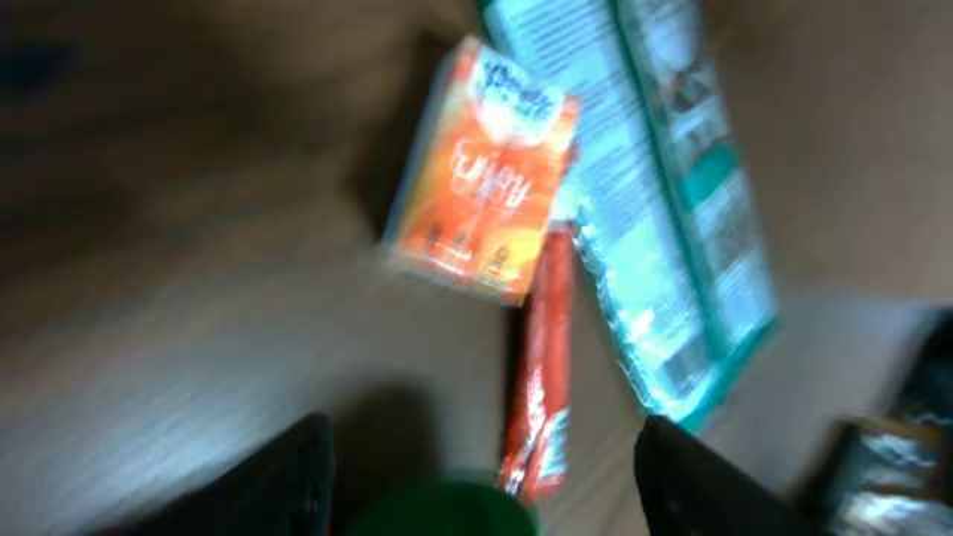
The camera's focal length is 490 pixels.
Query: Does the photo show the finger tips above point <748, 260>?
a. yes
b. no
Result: b
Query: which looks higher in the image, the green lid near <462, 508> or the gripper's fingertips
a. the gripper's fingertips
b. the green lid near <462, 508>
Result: a
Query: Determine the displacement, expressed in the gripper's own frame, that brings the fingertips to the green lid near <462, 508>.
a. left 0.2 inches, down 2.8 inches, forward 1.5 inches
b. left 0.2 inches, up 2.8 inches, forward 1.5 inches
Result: a
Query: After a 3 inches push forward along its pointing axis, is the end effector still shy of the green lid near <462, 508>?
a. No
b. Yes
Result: a
